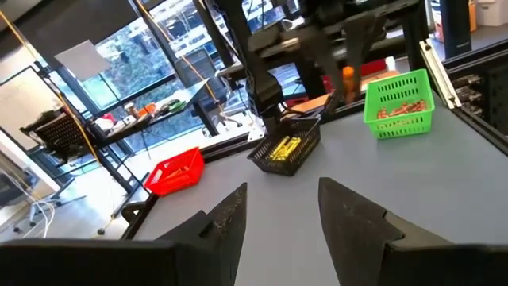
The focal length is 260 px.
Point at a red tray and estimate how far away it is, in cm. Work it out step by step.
Location: (175, 175)
Edges: (145, 186), (203, 162)
Size in pixels = √((203 − 145)² + (186 − 162)²) = 63 px
True size ≈ 16.7 cm
Distance = focal length × true size ÷ size in pixels = 260 × 16.7 ÷ 63 = 68.9 cm
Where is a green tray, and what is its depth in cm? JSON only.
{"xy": [406, 87], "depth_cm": 54.6}
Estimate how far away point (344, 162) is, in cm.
49.7
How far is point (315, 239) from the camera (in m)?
0.384
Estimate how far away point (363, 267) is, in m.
0.067
